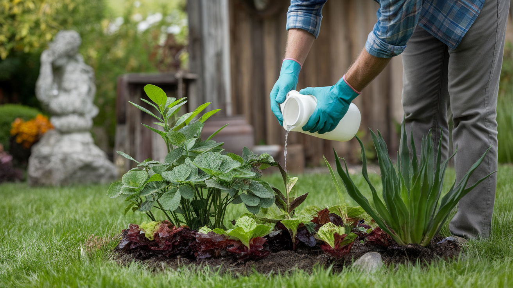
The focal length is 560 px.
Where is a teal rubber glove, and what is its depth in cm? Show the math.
Location: (284, 86)
Edge pixels: (274, 115), (293, 60)
Size in the image = sqrt((293 - 274)^2 + (115 - 60)^2) = 58 px
Real size ≈ 18.9 cm
Depth = focal length * real size / size in the image = 560 * 18.9 / 58 = 182.5 cm
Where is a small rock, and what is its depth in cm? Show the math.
Location: (368, 262)
Edge pixels: (352, 266), (381, 260)
Size in the image = sqrt((381 - 352)^2 + (266 - 260)^2) = 30 px
Real size ≈ 7.5 cm
Depth = focal length * real size / size in the image = 560 * 7.5 / 30 = 140.0 cm
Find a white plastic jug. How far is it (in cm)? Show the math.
Location: (307, 108)
Edge pixels: (280, 106), (357, 128)
Size in the image = sqrt((357 - 280)^2 + (128 - 106)^2) = 80 px
Real size ≈ 24.7 cm
Depth = focal length * real size / size in the image = 560 * 24.7 / 80 = 172.9 cm
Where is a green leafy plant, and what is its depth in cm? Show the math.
Location: (192, 171)
Edge pixels: (118, 151), (272, 203)
Size in the image = sqrt((272 - 118)^2 + (203 - 151)^2) = 163 px
Real size ≈ 44.8 cm
Depth = focal length * real size / size in the image = 560 * 44.8 / 163 = 153.9 cm
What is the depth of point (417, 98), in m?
1.884
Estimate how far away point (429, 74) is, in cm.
184.6
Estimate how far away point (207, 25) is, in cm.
392.1
